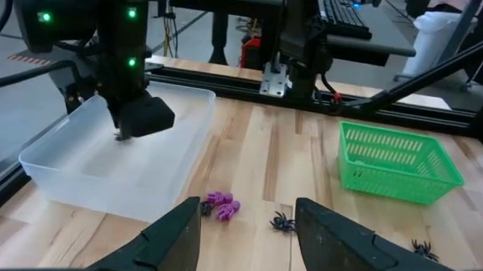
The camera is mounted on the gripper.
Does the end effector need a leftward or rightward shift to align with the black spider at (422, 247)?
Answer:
Right
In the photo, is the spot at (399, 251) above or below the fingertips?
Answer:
Below
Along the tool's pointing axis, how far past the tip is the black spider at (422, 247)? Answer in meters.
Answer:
0.194 meters
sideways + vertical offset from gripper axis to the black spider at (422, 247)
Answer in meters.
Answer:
Right: 0.232 meters / down: 0.163 meters
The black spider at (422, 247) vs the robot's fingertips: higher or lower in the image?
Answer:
Lower
